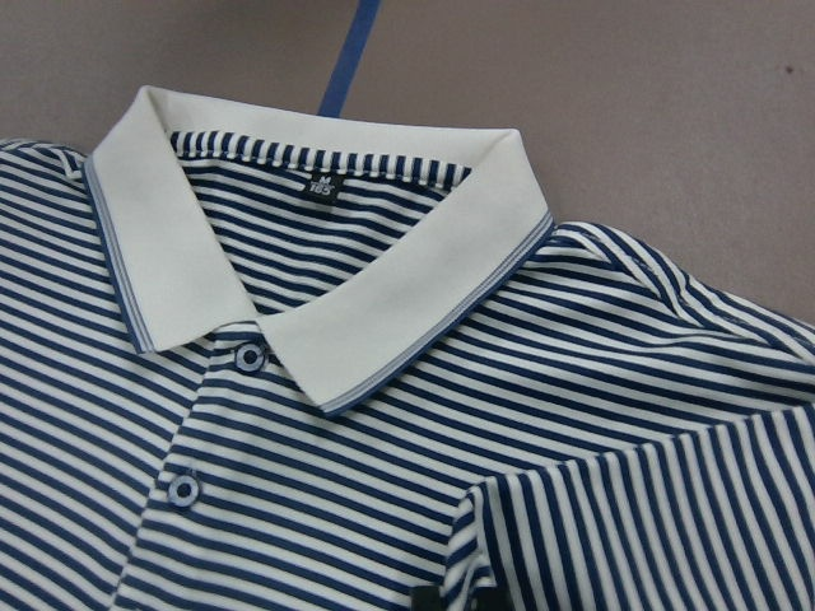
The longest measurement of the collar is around 162 mm.
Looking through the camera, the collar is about 216 mm away.
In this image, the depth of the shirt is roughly 212 mm.
